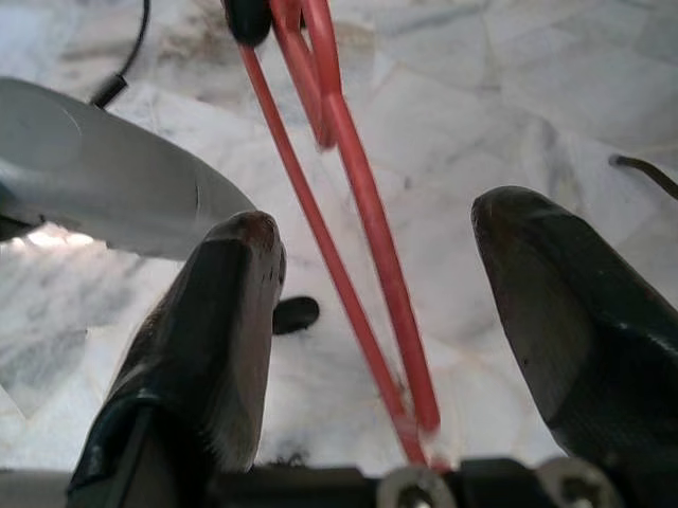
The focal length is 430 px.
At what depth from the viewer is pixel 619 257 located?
0.216 feet

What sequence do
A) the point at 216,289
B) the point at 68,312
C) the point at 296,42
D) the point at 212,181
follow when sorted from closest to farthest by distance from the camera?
the point at 216,289
the point at 296,42
the point at 212,181
the point at 68,312

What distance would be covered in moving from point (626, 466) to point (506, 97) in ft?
3.052

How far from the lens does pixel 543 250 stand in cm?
6.9

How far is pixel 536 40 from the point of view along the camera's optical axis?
920 mm

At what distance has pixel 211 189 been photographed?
32.6 cm

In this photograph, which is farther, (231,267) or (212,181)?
(212,181)

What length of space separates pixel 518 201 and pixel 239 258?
0.055m

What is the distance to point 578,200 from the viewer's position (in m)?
0.800

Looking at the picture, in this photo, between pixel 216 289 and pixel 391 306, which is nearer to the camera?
pixel 216 289

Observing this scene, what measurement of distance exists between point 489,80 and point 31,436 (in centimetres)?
105.7

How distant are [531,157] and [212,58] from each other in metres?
0.698

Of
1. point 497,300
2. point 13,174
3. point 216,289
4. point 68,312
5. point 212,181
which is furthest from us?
point 68,312

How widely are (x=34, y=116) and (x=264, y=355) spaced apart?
242 mm

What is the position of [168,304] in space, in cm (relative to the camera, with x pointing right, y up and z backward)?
(-2.6, -0.8, -6.4)

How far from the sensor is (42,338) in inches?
29.32

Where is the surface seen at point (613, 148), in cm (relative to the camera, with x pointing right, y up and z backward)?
(53.3, 19.7, -82.8)

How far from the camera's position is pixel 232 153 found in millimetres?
832

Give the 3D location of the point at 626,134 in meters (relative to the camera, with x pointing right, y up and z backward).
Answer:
(0.563, 0.226, -0.836)

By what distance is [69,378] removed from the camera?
2.356 ft

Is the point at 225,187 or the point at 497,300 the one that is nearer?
the point at 497,300

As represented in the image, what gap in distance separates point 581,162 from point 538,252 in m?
0.882

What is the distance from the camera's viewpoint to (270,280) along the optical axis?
0.083 metres
